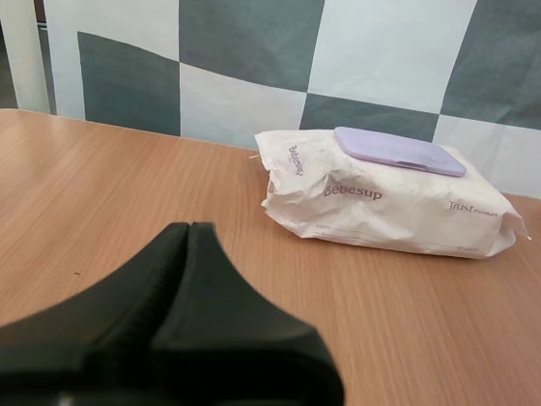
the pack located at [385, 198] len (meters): 0.200
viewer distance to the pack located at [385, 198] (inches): 11.9
